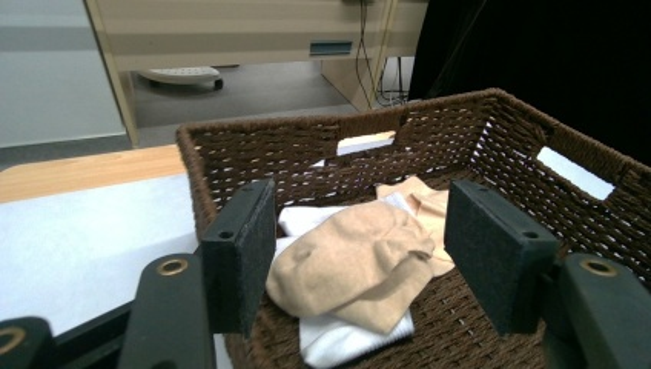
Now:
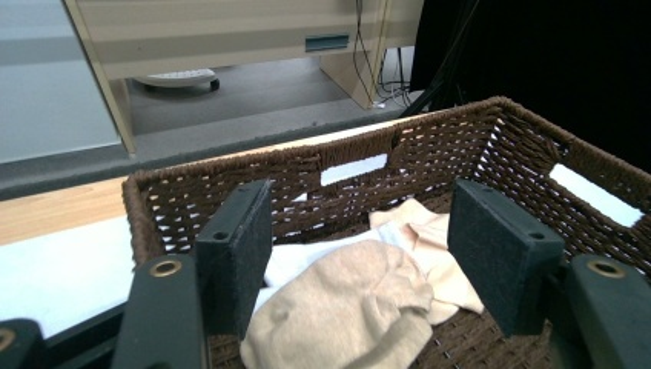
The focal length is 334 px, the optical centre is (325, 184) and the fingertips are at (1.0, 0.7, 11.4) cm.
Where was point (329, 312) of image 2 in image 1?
[345, 253]
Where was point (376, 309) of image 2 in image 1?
[387, 249]
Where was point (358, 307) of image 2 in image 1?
[371, 249]
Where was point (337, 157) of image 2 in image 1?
[353, 129]
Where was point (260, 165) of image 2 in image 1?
[288, 128]
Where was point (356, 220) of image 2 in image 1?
[365, 192]
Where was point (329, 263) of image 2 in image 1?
[344, 216]
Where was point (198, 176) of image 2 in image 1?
[237, 132]
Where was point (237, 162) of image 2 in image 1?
[269, 122]
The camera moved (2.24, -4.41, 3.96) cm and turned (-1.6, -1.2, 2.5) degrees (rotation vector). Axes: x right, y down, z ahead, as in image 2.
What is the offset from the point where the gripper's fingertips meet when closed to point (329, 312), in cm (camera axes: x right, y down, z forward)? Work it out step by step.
In image 1: (345, 253)
Lens distortion: small
Without the rotation = (345, 253) rotated by (1.6, 1.2, -2.5) degrees = (355, 242)
Disparity in y = 242 - 312 = -70 px
Pixels from centre = 242 - 184 = 58 px
Depth = (focal length × move down - pixels from centre × move ahead) / disparity = (334 × (-4.41) - 58 × 3.96) / (-70) = (-1472.94 - 229.68) / (-70) = -1702.62 / (-70) = 24.3 cm
Right of the camera = (x - centre x) × depth / focal length = (329 - 325) × 24.3 / 334 = 0.3 cm
Down from the camera = (y - centre y) × depth / focal length = (312 - 184) × 24.3 / 334 = 9.3 cm
From the fingertips = (right, down, depth) - fingertips = (0.3, 9.3, 24.3) - (1.0, 0.7, 11.4) = (-0.7, 8.6, 12.9) cm
Between the fingers? no
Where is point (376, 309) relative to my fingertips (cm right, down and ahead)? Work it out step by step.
In image 1: (387, 249)
Lens distortion: small
Without the rotation = (387, 249) rotated by (1.6, 1.2, -2.5) degrees = (397, 237)
Disparity in y = 237 - 309 = -72 px
Pixels from centre = 237 - 184 = 53 px
Depth = (focal length × move down - pixels from centre × move ahead) / disparity = (334 × (-4.41) - 53 × 3.96) / (-72) = (-1472.94 - 209.88) / (-72) = -1682.82 / (-72) = 23.4 cm
Right of the camera = (x - centre x) × depth / focal length = (376 - 325) × 23.4 / 334 = 3.6 cm
Down from the camera = (y - centre y) × depth / focal length = (309 - 184) × 23.4 / 334 = 8.8 cm
From the fingertips = (right, down, depth) - fingertips = (3.6, 8.8, 23.4) - (1.0, 0.7, 11.4) = (2.6, 8.1, 12.0) cm
Between the fingers? no
